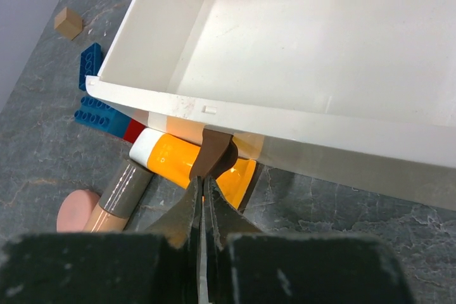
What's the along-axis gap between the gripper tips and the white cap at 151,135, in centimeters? 8.4cm
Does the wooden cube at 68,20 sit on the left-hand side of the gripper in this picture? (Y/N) Y
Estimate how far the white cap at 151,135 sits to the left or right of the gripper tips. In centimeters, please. left: 4.8cm
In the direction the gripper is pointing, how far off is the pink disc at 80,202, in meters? 0.052m
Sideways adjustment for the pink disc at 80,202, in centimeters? left: 12.5cm
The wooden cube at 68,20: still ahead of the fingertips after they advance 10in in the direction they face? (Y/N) Y
